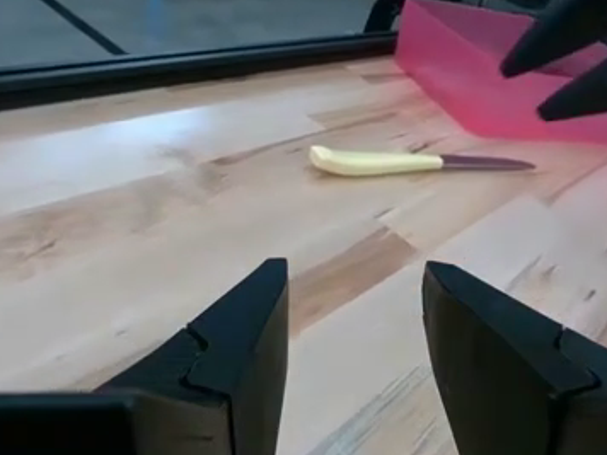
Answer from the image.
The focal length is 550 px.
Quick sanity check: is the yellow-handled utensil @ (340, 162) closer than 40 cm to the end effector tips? Yes
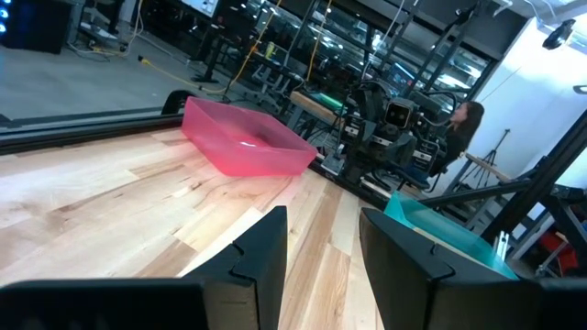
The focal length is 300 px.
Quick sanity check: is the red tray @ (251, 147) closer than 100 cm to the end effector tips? Yes
